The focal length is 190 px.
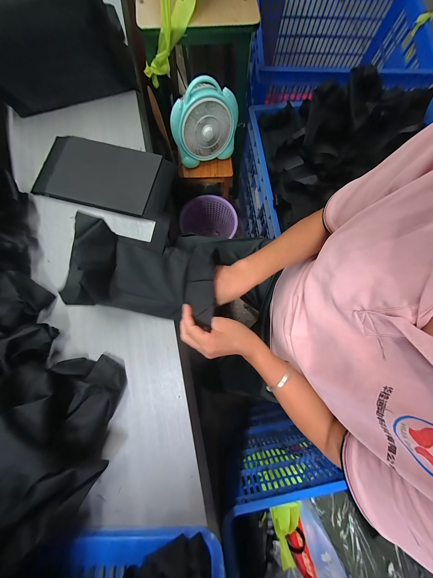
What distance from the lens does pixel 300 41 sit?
1143 millimetres

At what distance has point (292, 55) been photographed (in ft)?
3.932

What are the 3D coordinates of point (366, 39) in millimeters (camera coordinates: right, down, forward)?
(908, -1504, 1168)

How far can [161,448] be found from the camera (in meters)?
0.340

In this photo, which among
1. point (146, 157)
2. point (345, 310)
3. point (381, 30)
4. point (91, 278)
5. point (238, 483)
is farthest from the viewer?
point (381, 30)

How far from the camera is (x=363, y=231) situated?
0.232m

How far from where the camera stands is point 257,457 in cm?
61.2

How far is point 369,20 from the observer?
3.582 feet

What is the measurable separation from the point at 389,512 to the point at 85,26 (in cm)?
84.8

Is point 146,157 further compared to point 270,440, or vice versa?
point 270,440

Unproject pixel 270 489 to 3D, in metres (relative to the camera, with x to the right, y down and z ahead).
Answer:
(0.135, 0.499, 0.482)

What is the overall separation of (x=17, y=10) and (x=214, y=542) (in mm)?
879

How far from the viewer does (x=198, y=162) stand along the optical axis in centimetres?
78.1

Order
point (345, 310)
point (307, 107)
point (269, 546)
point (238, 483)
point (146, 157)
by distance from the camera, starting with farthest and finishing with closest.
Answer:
point (307, 107) → point (269, 546) → point (238, 483) → point (146, 157) → point (345, 310)

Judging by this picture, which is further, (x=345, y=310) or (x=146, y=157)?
(x=146, y=157)

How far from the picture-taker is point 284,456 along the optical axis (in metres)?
0.593

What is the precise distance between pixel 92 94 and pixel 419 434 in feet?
2.571

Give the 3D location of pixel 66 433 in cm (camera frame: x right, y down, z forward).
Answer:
(-23.4, 22.6, 30.3)

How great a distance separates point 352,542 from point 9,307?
97.7 cm

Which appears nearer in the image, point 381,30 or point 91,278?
point 91,278

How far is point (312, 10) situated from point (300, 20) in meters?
0.062

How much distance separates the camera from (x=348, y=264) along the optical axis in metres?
0.248

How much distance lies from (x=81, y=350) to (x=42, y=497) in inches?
7.83
